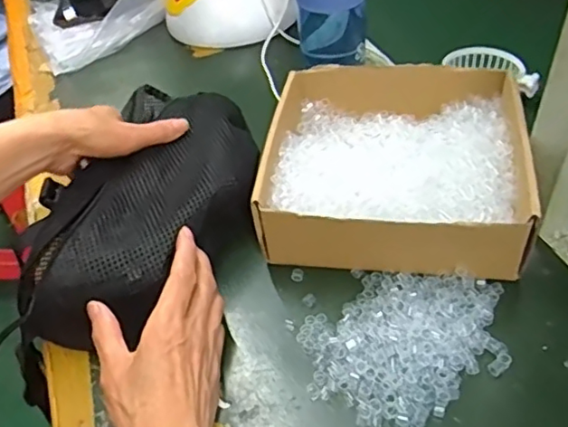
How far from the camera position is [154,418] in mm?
355

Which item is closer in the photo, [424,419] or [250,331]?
[424,419]

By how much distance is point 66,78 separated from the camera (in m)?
0.750

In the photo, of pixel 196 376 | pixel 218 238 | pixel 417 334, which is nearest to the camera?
pixel 196 376

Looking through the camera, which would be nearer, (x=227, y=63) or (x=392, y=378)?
(x=392, y=378)

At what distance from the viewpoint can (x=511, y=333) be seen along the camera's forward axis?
0.427 meters

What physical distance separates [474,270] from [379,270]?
0.072 meters

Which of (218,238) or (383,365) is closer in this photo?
(383,365)

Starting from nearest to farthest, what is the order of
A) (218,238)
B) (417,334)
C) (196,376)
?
(196,376)
(417,334)
(218,238)

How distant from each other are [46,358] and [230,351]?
14.2cm

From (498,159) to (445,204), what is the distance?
0.078 meters

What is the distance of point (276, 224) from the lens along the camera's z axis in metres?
0.456

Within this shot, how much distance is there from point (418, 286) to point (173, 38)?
525mm

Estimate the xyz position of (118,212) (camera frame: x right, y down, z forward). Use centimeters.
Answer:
(-13.0, -0.1, 46.1)

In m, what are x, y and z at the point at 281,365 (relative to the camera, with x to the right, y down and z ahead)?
(-0.002, 0.110, 0.425)

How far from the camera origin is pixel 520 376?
0.403m

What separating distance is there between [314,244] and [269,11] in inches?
15.84

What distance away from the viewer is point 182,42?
30.22 inches

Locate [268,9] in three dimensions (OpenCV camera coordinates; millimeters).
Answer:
(-20, -260, 747)

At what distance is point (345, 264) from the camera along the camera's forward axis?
1.553 feet

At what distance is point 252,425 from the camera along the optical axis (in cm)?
39.6

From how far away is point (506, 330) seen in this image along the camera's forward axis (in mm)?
429

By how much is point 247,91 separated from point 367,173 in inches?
15.10
